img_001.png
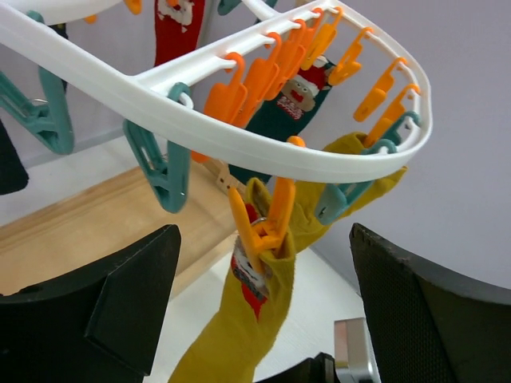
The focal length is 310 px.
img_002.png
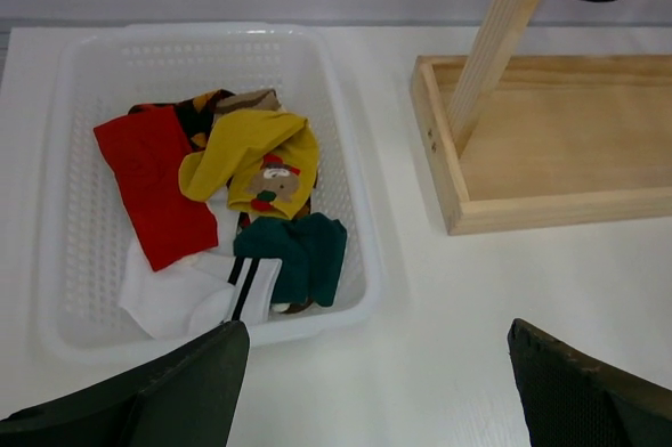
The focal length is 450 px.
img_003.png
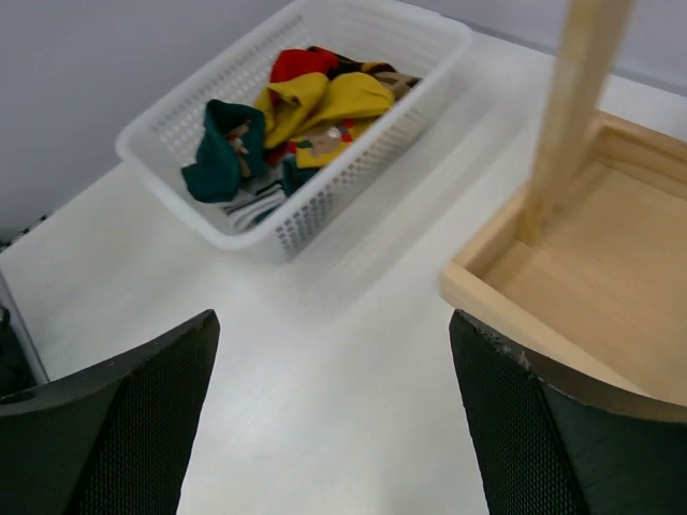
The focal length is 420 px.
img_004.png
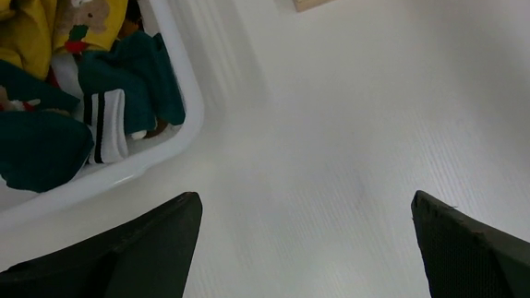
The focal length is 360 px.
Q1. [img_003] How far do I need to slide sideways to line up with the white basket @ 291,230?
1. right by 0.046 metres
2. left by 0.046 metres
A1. 2

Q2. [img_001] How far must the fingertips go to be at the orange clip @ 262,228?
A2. 0.002 metres.

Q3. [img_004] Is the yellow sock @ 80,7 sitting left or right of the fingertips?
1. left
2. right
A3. 1

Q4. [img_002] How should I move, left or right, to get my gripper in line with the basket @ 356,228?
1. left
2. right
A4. 1

